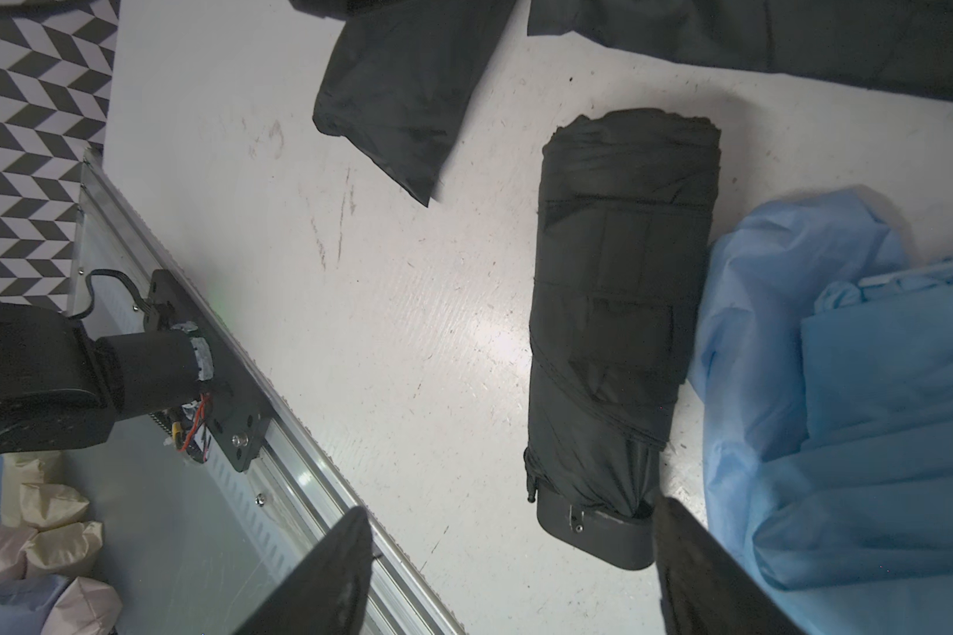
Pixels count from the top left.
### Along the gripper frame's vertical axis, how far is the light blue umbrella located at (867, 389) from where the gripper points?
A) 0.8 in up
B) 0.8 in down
A)

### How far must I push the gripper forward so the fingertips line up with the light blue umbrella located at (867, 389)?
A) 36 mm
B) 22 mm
B)

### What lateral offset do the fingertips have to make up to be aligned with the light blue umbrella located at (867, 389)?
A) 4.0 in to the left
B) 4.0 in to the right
B)

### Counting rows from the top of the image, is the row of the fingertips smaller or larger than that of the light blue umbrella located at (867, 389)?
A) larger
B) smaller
A)

